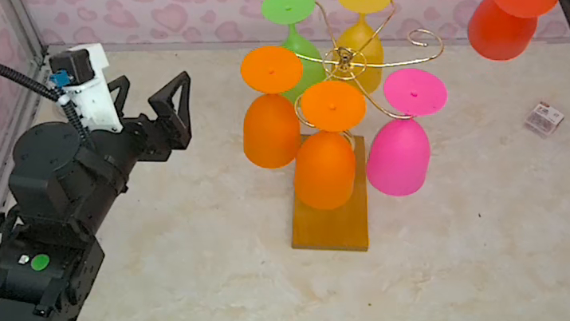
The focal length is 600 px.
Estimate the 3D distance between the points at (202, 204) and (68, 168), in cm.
51.4
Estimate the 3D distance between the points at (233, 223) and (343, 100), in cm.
38.3
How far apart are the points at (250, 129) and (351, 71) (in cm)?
16.4
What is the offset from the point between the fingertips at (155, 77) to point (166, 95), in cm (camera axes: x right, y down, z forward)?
2.9, 2.1, -8.2
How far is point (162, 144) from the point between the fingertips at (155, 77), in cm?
9.9
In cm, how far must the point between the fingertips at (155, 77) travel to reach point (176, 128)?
10.0
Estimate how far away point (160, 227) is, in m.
0.975
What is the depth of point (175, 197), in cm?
101.2
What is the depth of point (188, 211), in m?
0.991
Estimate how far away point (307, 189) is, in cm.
81.7
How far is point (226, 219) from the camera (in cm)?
98.3
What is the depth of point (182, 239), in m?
0.963
